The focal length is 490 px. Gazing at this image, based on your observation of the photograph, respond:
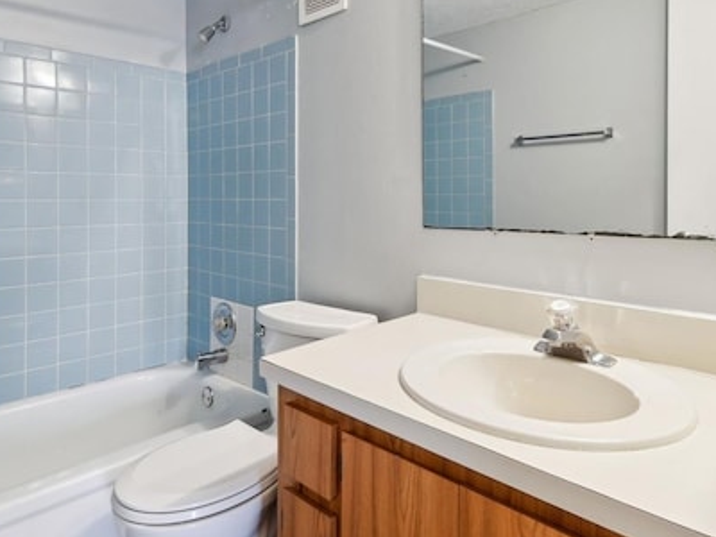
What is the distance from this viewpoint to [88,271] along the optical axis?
211cm

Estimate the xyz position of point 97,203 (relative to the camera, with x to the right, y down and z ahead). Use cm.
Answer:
(-114, -29, 211)

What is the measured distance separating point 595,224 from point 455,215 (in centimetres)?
36

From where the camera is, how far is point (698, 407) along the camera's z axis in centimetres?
80

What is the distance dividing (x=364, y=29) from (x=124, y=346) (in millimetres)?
1715

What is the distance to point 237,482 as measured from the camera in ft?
4.19

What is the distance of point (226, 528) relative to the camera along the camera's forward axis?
4.08 feet

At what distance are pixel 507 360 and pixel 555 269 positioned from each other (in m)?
0.27

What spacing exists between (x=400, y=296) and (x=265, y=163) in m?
0.82

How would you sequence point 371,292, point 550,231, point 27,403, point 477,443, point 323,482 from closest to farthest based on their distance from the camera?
point 477,443, point 323,482, point 550,231, point 371,292, point 27,403

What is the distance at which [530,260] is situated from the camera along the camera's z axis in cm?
121

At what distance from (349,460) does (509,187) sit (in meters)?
0.77

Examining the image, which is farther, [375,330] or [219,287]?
[219,287]

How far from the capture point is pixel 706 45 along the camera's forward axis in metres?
0.93

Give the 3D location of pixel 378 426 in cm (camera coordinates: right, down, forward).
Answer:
(3, 25, 82)

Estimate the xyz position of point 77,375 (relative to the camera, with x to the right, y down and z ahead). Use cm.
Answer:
(-120, 45, 211)

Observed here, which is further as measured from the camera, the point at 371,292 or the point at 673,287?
the point at 371,292

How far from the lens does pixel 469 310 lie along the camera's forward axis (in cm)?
129

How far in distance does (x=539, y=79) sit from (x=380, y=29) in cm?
56

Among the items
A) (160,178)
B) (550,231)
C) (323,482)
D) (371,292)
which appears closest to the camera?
(323,482)

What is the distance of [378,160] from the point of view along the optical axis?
153 centimetres

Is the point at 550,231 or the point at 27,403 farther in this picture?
the point at 27,403

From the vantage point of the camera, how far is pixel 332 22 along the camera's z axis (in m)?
1.61
